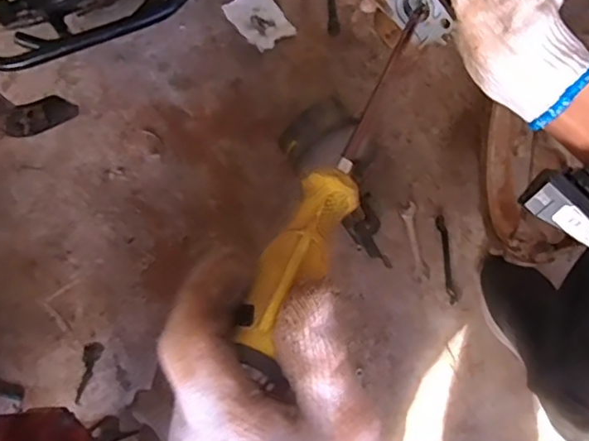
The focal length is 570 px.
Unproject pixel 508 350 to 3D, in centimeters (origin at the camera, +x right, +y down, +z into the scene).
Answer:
(31.0, 18.9, 81.3)

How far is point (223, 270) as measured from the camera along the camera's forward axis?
0.25 metres

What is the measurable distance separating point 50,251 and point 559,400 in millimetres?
768

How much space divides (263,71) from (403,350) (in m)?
0.53

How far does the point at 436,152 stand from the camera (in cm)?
93.4

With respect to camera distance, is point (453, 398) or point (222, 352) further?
point (453, 398)

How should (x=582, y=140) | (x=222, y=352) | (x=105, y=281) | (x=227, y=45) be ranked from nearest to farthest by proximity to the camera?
(x=222, y=352) → (x=582, y=140) → (x=105, y=281) → (x=227, y=45)

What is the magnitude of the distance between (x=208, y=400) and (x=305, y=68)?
0.86 m

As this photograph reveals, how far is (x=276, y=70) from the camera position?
1.01m

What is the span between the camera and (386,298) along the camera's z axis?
866 millimetres

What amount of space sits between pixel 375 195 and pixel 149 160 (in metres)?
0.38

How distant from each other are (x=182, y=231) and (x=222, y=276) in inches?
26.90

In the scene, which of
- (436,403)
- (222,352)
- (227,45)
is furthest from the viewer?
(227,45)

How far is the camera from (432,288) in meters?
0.86

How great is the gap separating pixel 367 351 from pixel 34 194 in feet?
1.94

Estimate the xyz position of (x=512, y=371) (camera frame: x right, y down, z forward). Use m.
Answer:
(0.314, 0.218, 0.808)

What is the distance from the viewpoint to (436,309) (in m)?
0.85

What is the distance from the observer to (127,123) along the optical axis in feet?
3.26

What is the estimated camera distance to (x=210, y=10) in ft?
3.45

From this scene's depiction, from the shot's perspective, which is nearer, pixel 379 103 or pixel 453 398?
pixel 453 398

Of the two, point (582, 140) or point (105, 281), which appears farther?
point (105, 281)

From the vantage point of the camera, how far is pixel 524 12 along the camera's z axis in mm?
341

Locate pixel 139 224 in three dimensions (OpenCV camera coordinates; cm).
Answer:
(-24.7, 0.8, 93.1)
